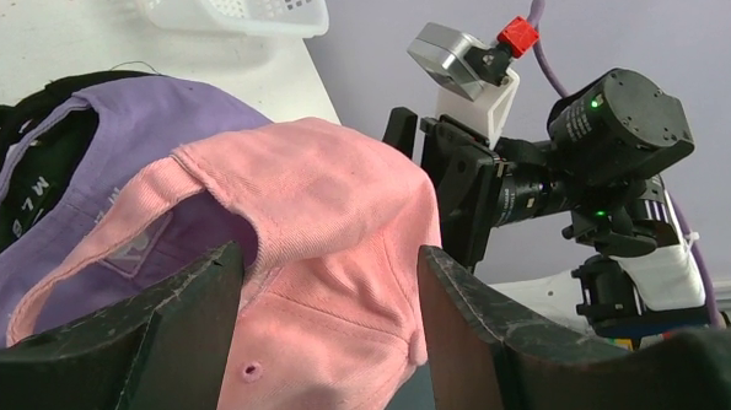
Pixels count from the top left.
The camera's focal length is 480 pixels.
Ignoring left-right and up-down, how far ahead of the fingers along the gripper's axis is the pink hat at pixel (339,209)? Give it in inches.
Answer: About 1.1 inches.
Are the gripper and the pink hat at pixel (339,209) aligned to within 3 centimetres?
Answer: Yes.
